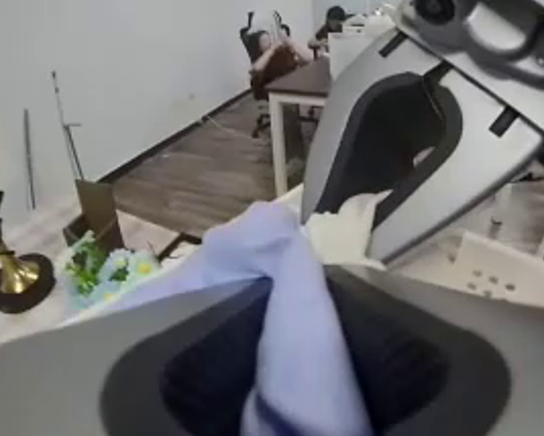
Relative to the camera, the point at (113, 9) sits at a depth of 146.3 centimetres.
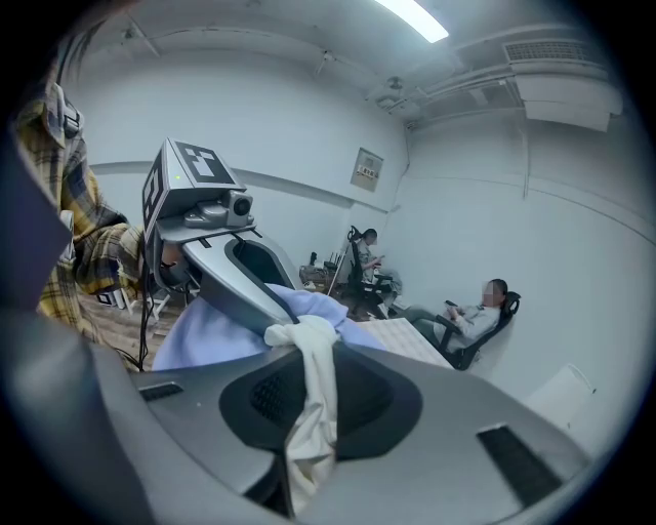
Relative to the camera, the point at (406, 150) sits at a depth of 176.4 centimetres.
